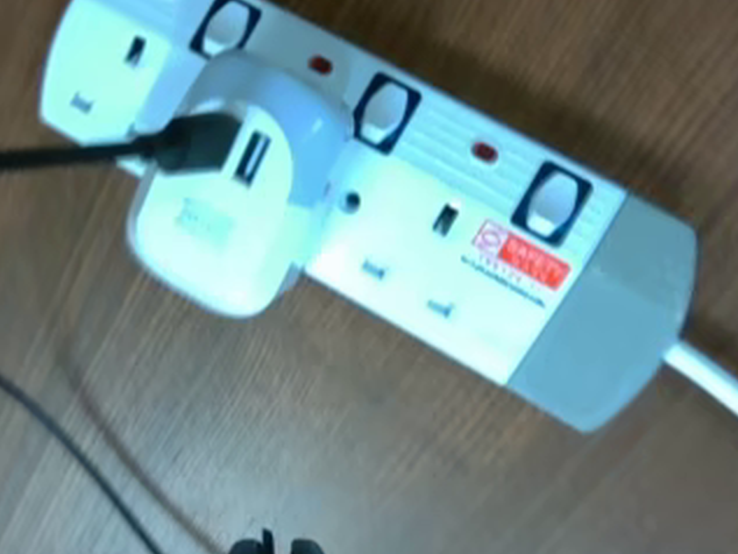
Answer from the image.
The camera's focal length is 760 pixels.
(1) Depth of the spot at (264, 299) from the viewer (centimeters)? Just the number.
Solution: 21.4
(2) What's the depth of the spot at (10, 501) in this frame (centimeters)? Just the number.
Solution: 31.1
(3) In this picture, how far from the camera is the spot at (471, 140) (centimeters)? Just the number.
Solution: 22.5
